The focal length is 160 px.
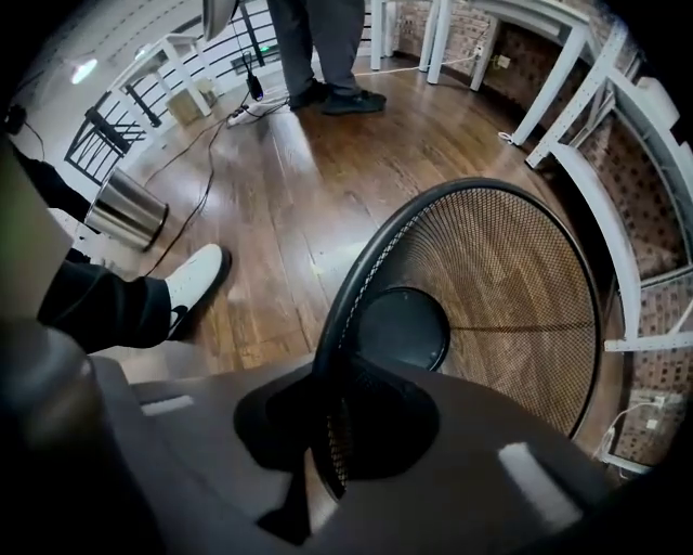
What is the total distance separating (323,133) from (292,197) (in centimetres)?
29.4

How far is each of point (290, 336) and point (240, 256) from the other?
0.235m

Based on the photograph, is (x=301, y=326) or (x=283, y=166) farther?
(x=283, y=166)

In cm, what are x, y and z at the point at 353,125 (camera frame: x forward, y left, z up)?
(46.0, -2.7, 52.0)

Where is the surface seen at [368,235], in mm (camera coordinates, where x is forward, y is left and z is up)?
(346, -49, 81)

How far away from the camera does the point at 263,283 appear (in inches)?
13.48

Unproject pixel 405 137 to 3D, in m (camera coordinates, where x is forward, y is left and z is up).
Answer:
(0.430, -0.196, 0.448)

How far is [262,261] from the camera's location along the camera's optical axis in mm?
356

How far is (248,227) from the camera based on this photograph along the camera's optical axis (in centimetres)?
38.7

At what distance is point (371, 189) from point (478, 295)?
1.147 feet

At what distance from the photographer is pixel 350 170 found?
40.0 centimetres

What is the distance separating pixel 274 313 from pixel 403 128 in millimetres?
699

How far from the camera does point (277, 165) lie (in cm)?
43.7

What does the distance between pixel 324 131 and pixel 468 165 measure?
48.9 cm

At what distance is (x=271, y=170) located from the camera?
434 millimetres

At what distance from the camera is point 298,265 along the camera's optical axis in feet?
1.130

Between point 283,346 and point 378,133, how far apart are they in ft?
2.183

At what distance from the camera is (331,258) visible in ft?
1.119

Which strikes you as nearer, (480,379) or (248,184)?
(480,379)

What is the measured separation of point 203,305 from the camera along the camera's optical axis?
13.66 inches

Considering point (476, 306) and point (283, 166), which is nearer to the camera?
point (476, 306)
